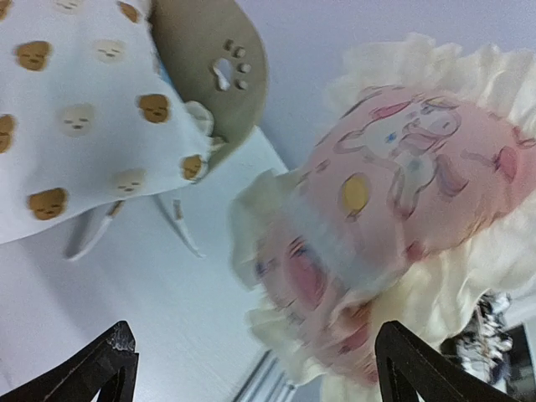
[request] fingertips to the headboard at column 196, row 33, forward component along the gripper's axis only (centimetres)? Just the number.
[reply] 40.5
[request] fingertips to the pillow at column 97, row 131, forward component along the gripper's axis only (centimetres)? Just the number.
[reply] 17.7
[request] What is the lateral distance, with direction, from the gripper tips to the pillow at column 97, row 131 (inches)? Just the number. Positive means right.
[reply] -6.0
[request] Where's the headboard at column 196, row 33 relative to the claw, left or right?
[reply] left
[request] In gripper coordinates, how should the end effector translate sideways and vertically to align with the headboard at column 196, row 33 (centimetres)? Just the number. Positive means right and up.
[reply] [-10.2, 15.3]
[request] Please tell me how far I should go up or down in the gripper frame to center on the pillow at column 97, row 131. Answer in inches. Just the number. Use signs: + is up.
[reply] 1.7
